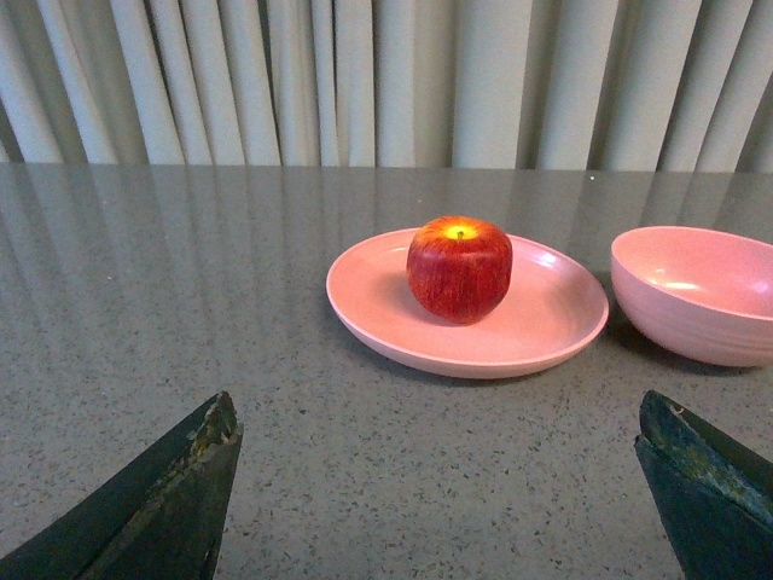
1. Between the apple and the plate, which is at greater depth?
plate
2. Check whether the width of the apple is under 4 in.
Yes.
